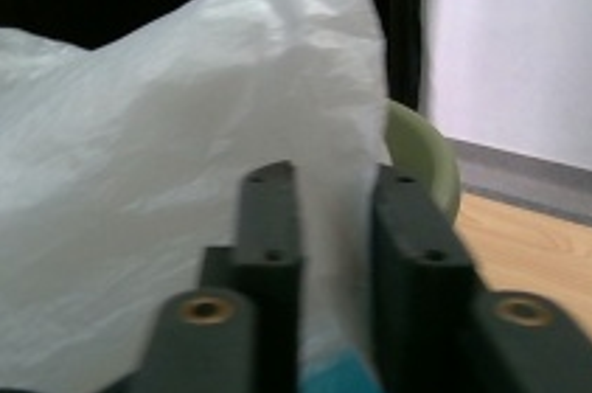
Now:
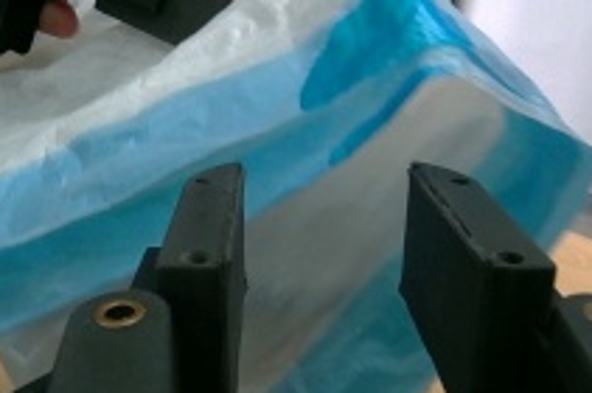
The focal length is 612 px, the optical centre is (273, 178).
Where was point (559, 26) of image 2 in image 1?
[526, 6]
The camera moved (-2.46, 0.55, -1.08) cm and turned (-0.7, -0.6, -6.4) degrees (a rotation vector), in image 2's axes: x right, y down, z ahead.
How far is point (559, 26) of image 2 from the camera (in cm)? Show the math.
In image 1: (526, 6)
Lens distortion: small
Corrected for the turn = (526, 6) rotated by (0.7, 0.6, 6.4) degrees = (553, 27)
Disparity in x = 553 - 559 = -6 px, too small to triangulate
Depth by eye: about 171.9 cm
